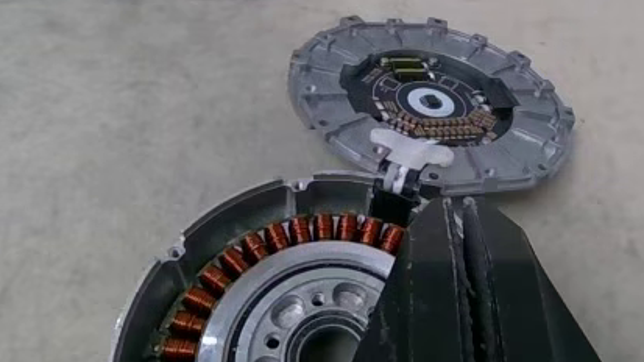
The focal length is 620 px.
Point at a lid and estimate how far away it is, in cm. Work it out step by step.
Pixel: (445, 113)
Edge pixels: (294, 101), (571, 112)
Span in pixels = √((571 - 294)² + (112 - 101)²) = 277 px
Actual span ≈ 7.3 cm
Distance = focal length × actual span / span in pixels = 620 × 7.3 / 277 = 16.3 cm
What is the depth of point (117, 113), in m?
0.153
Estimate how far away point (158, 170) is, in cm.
14.5
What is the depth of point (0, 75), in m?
0.154
